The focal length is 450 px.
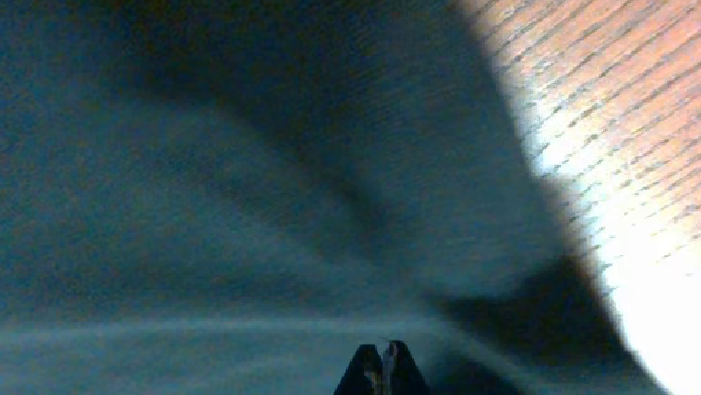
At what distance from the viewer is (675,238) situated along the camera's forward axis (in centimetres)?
10.2

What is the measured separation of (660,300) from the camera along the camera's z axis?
11.4 centimetres

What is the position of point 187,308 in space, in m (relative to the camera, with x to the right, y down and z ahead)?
(-0.043, 0.030, 0.121)

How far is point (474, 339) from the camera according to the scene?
4.91 inches

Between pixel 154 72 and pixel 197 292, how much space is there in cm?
5.7

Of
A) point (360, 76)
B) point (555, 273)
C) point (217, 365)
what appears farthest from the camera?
point (217, 365)

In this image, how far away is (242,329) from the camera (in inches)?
4.92

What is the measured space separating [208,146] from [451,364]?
9.3 centimetres

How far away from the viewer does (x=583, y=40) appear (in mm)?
78

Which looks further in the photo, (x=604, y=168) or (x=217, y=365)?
(x=217, y=365)

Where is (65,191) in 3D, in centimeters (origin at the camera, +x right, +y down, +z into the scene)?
(-6.1, -0.1, 10.0)

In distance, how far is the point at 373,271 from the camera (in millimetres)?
111

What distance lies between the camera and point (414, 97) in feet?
0.280

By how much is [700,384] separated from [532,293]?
0.258 feet

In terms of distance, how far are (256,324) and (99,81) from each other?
0.070 metres

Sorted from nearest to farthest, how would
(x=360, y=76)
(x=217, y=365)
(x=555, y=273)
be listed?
(x=360, y=76) → (x=555, y=273) → (x=217, y=365)

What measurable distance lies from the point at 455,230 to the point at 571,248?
0.030 meters

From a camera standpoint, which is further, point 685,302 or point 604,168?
point 685,302

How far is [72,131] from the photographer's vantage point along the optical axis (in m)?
0.092

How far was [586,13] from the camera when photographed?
0.248ft

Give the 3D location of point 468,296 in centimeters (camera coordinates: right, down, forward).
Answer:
(3.1, 2.6, 11.5)

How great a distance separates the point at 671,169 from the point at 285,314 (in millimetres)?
99
